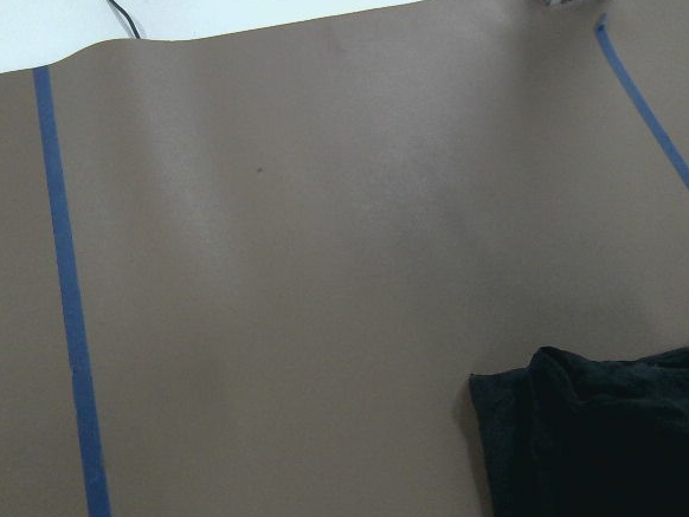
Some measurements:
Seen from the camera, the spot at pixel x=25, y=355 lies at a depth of 0.290 m.
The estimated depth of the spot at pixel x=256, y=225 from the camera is 0.332 m.
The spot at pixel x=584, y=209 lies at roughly 0.357 m from the camera.
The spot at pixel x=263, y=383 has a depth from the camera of 0.294 m.
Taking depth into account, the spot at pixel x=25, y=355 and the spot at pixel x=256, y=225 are 0.142 m apart.
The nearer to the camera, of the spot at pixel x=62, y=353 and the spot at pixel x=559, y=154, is the spot at pixel x=62, y=353.
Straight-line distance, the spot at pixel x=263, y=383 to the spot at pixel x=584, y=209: 0.230 m.
